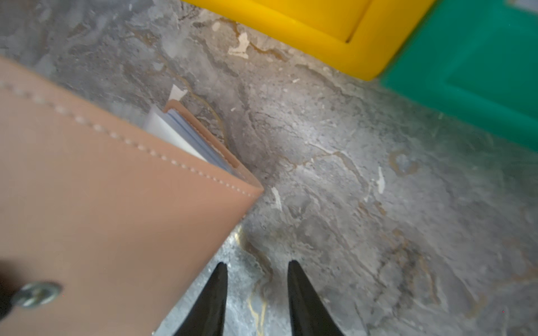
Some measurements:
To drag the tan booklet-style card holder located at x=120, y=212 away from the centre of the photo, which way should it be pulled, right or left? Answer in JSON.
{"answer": "left"}
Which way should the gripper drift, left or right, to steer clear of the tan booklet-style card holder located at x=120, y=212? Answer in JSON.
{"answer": "right"}
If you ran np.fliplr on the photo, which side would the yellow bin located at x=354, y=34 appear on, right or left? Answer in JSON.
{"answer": "left"}
